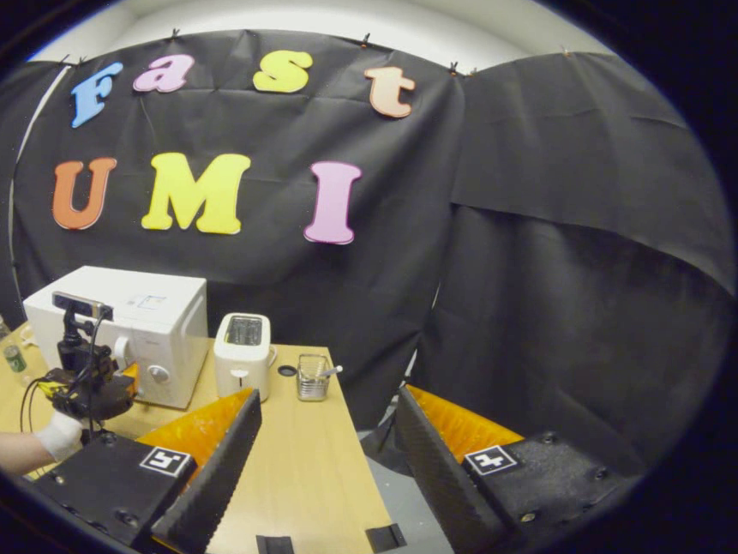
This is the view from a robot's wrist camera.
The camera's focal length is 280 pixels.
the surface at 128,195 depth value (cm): 62
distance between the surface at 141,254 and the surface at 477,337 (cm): 116
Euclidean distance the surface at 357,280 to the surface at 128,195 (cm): 91
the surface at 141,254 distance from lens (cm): 69
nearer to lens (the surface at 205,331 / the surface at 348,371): surface at 205,331
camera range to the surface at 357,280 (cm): 95
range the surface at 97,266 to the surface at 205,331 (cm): 56
